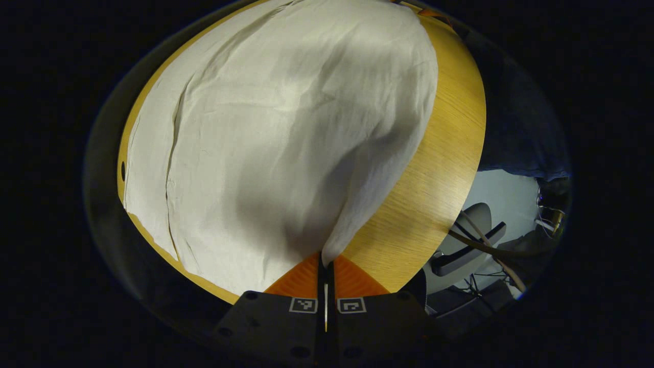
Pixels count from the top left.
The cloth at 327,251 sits 4.8 inches from the camera.
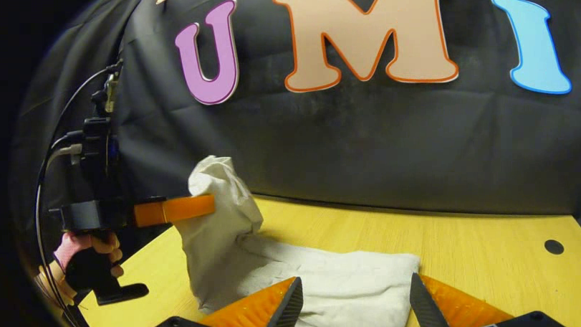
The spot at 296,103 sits 20.0 inches from the camera.
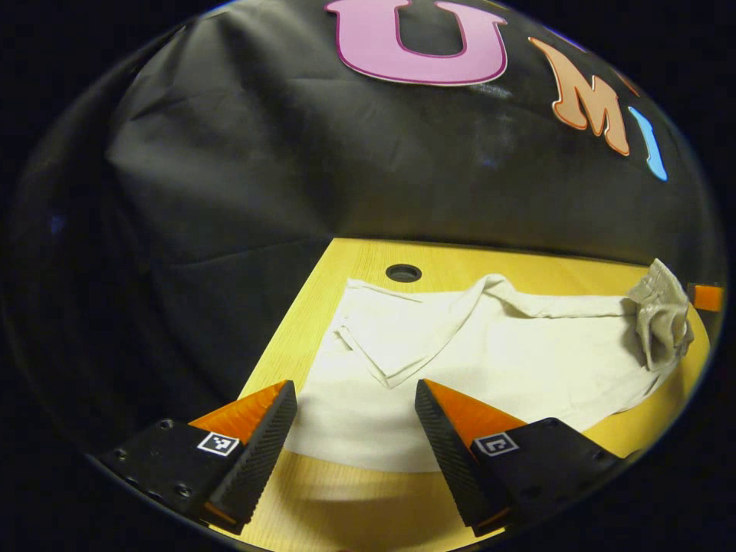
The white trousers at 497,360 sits 8.1 inches from the camera.
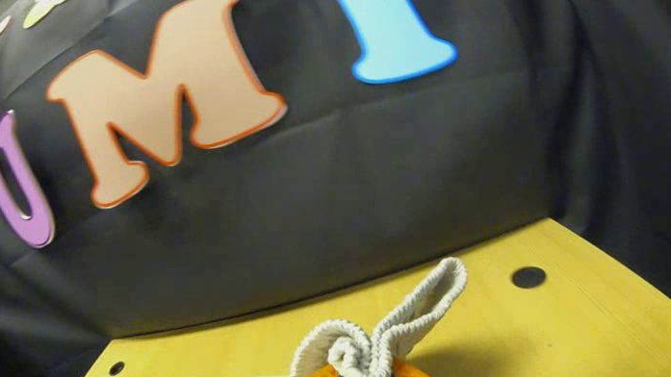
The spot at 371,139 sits 18.0 inches from the camera.
